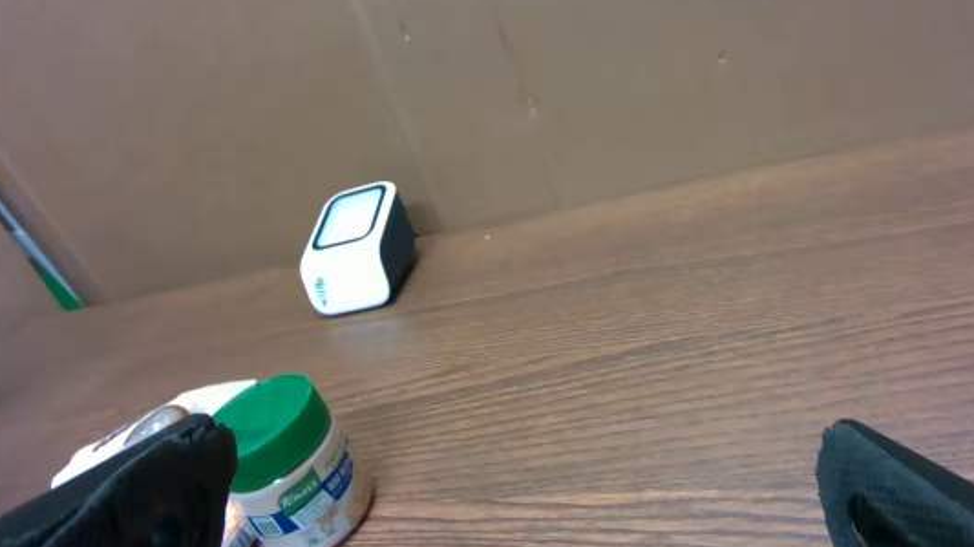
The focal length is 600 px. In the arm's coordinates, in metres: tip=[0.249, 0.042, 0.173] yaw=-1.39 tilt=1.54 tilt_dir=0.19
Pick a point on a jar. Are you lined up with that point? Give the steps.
Jar: at (300, 489)
Going straight down, the gripper lands: below the picture
Error right in the picture: about -0.174 m
Error up in the picture: about 0.145 m
Picture right, in the arm's axes = (cos(yaw), sin(yaw)) = (cos(-1.39), sin(-1.39)) = (0.180, -0.984)
Picture up, in the arm's axes = (-sin(yaw), cos(yaw)) = (0.984, 0.180)
Move = error right * picture right + error up * picture up = -0.174 * (0.180, -0.984) + 0.145 * (0.984, 0.180) = (0.111, 0.197) m
Target = tip + move = (0.249, 0.042) + (0.111, 0.197) = (0.360, 0.239) m
Distance to move = sqrt(0.111^2 + 0.197^2) = 0.226 m
Lined up (within 0.02 m)? 0.226 >= 0.02, so no
